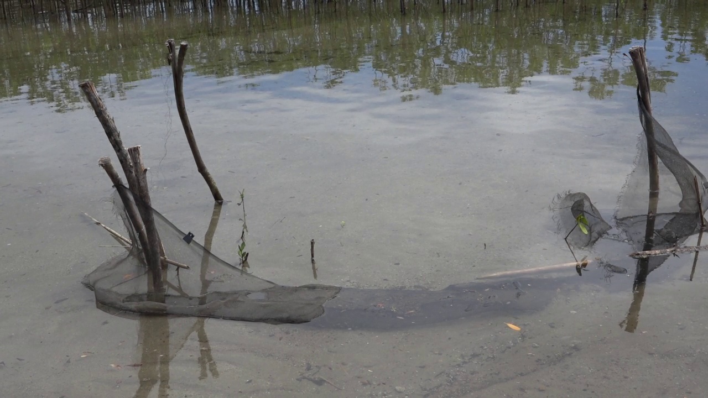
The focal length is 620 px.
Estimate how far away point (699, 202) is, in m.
3.325
